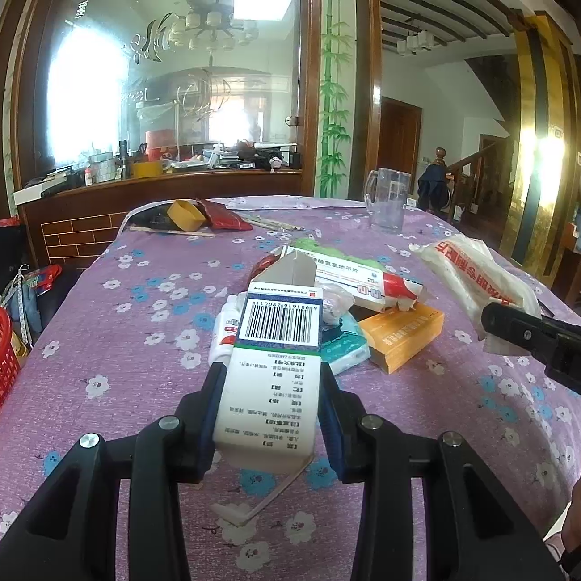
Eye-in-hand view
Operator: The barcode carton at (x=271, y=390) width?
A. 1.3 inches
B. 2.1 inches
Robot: A
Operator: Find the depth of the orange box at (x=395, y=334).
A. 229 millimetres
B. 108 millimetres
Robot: A
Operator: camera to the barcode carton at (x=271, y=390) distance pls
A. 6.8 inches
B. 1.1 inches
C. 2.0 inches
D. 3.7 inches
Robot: D
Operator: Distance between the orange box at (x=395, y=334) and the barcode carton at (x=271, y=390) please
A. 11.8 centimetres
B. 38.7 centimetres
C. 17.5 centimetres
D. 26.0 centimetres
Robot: C
